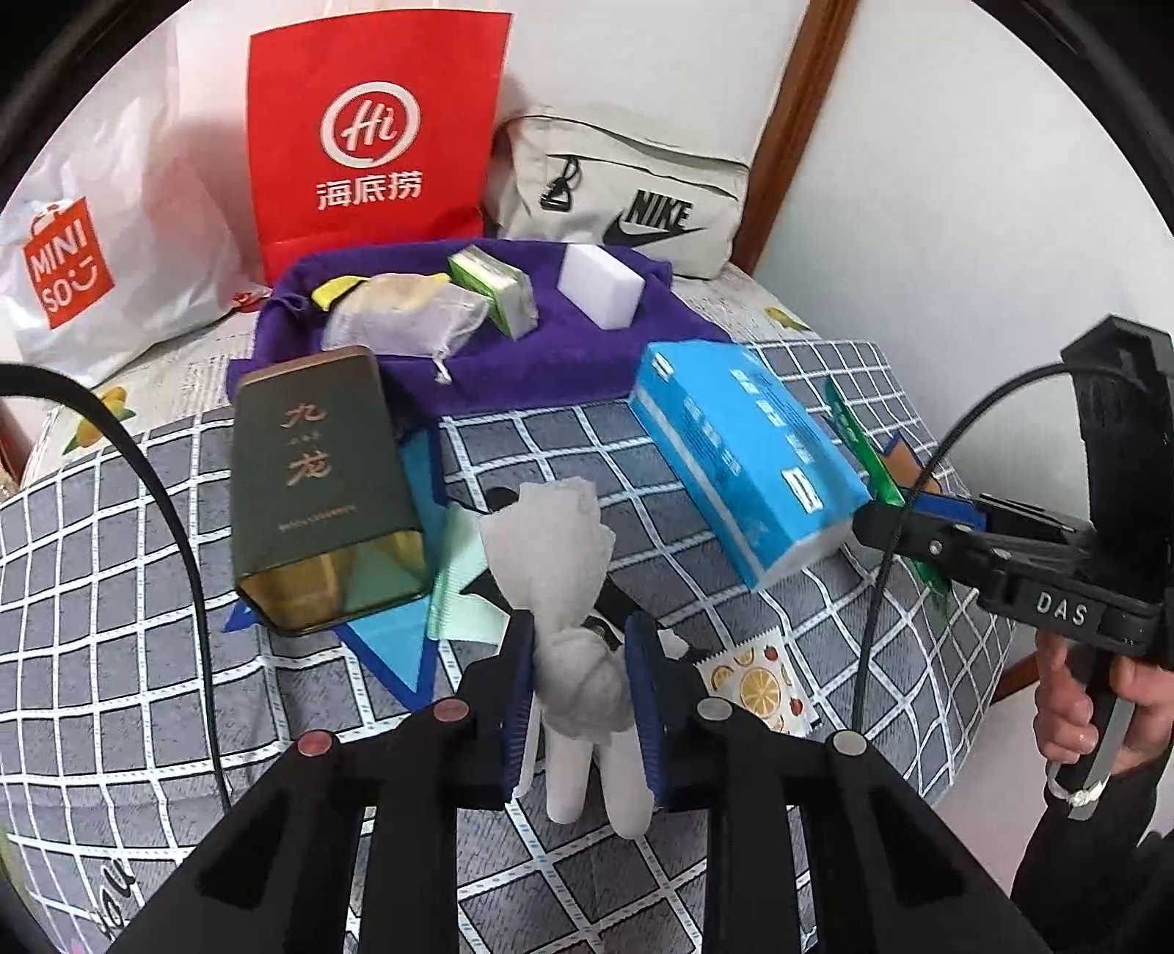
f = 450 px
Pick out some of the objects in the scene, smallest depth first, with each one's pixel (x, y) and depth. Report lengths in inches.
dark green tin box: [327, 531], 5.7 in
fruit print packet: [756, 675], 8.0 in
blue tissue pack: [779, 497], 8.3 in
white plastic bag: [432, 317], 10.5 in
purple cloth: [567, 359], 10.6 in
green white small box: [513, 310], 11.9 in
white sponge block: [607, 290], 13.5 in
white Nike bag: [599, 175], 14.6 in

